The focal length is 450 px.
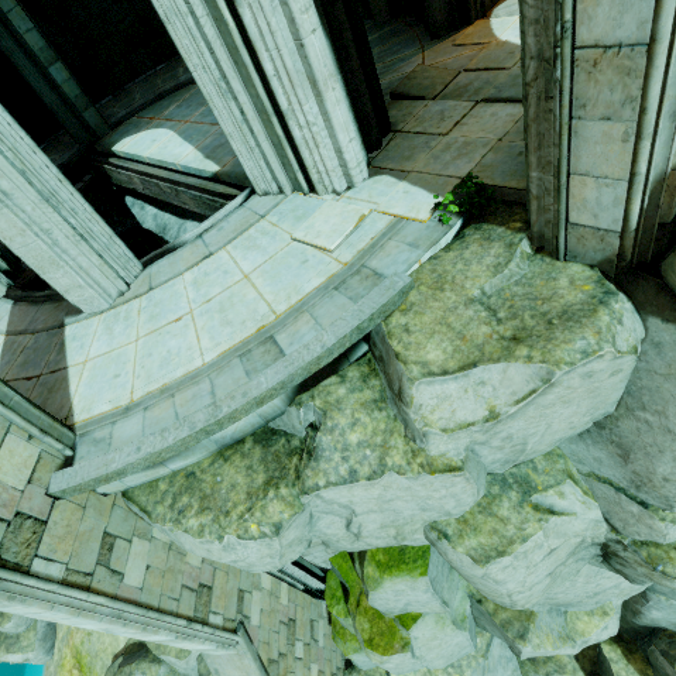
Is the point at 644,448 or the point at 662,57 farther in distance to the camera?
the point at 644,448

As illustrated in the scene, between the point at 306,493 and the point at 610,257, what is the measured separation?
11.7ft

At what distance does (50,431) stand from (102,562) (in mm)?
1674

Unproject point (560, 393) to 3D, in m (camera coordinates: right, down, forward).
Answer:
(1.91, 0.48, 4.02)

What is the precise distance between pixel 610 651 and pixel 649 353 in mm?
8785

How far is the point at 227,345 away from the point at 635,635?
1025cm

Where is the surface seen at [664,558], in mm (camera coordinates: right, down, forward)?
(3428, 2334, 4939)

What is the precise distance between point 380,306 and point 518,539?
9.71 ft

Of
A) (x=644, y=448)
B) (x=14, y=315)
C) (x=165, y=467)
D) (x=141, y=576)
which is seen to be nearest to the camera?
(x=644, y=448)

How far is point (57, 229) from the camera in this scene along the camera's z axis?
579 centimetres

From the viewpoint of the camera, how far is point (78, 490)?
460 centimetres

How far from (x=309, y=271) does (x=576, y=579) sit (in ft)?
20.9

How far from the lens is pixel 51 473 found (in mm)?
4727

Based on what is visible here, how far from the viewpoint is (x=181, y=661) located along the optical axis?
50.2 feet

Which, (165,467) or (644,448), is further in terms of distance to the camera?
(165,467)

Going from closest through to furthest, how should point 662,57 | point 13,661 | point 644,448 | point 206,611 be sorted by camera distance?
point 662,57, point 644,448, point 206,611, point 13,661

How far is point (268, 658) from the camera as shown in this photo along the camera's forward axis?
793cm

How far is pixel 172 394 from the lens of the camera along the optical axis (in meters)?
5.01

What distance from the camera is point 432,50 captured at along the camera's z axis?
26.9 feet

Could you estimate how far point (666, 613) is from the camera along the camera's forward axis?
8310mm

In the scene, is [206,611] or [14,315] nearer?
[206,611]

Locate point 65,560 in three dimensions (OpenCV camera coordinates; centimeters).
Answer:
(-293, 240, 461)

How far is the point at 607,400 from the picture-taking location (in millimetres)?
4336
